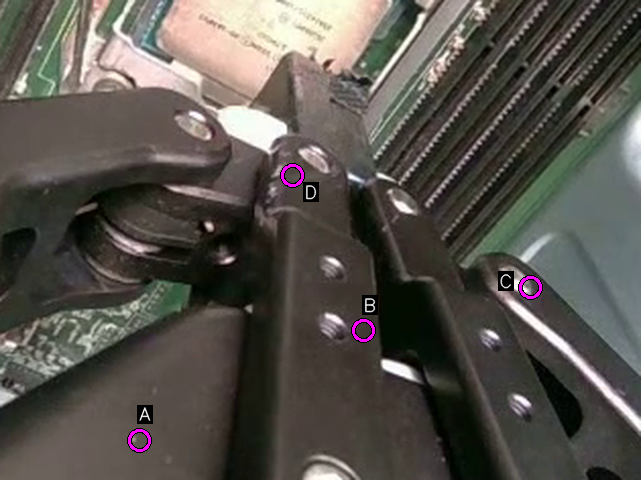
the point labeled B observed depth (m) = 0.088
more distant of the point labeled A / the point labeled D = point labeled D
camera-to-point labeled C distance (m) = 0.126
